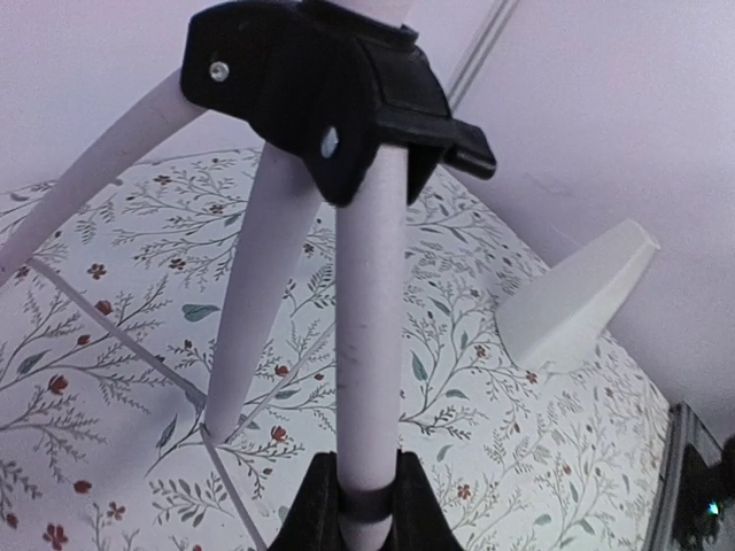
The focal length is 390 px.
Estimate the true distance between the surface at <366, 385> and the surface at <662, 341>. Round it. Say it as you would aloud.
Seventy-four centimetres.
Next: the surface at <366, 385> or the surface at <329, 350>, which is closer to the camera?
The surface at <366, 385>.
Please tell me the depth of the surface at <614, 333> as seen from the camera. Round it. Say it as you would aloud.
Sixty-two centimetres.
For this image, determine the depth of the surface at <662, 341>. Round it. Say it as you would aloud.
Fifty-six centimetres.
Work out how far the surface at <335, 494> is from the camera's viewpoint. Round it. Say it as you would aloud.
Seven centimetres.
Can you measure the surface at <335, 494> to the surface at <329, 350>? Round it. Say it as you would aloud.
Twenty-six centimetres.
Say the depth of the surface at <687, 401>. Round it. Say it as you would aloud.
Fifty-four centimetres.
